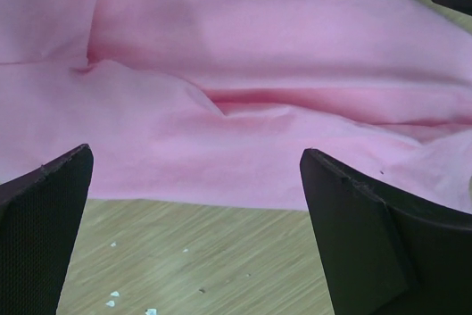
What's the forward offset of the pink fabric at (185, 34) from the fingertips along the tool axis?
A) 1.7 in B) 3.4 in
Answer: B) 3.4 in
